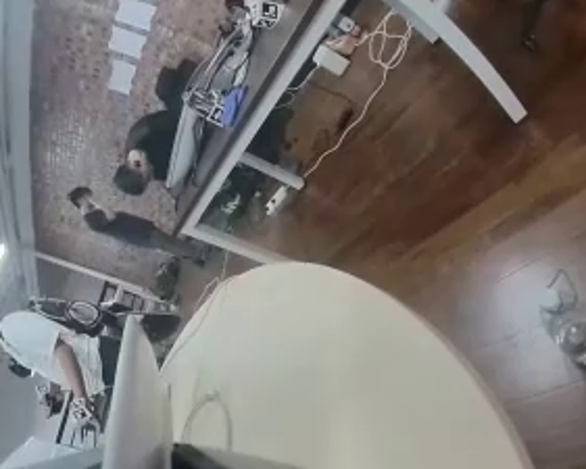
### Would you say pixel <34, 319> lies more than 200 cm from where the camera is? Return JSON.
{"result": false}

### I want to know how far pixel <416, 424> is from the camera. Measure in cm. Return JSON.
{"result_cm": 19.2}

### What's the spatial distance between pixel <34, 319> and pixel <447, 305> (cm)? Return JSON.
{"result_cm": 155.7}

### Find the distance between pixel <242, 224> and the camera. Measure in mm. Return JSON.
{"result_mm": 2614}

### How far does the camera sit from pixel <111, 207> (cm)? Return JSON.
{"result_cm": 341.9}

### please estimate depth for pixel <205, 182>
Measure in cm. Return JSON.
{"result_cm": 107.6}

